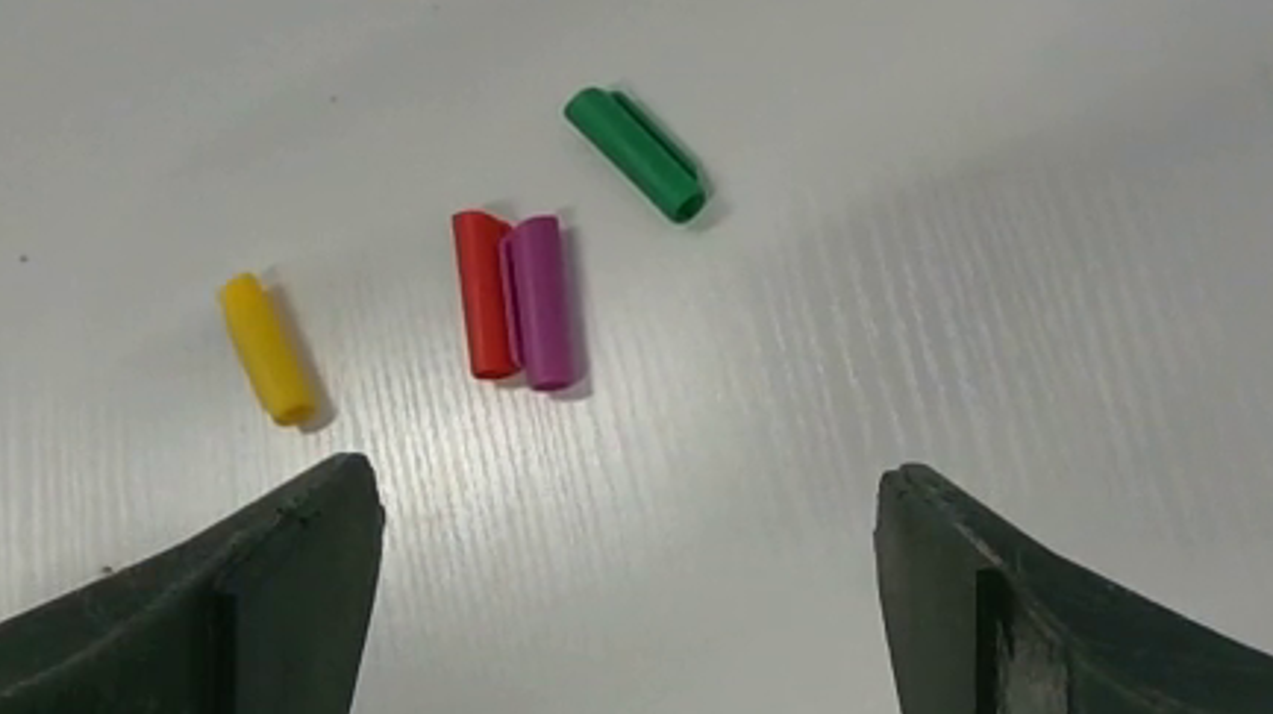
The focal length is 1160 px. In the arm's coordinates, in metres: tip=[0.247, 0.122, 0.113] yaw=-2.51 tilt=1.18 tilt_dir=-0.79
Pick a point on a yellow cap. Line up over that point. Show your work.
Yellow cap: at (263, 348)
Spot straight below the gripper: (827, 554)
Gap right in the picture: about -0.141 m
Gap up in the picture: about 0.054 m
Picture right, in the arm's axes = (cos(yaw), sin(yaw)) = (cos(-2.51), sin(-2.51)) = (-0.807, -0.590)
Picture up, in the arm's axes = (-sin(yaw), cos(yaw)) = (0.590, -0.807)
Move = gap right * picture right + gap up * picture up = -0.141 * (-0.807, -0.590) + 0.054 * (0.590, -0.807) = (0.146, 0.040) m
New position = tip + move = (0.247, 0.122) + (0.146, 0.040) = (0.393, 0.162) m
Distance to move = sqrt(0.146^2 + 0.040^2) = 0.151 m
Lined up to begin with (within 0.02 m)? 0.151 >= 0.02, so no
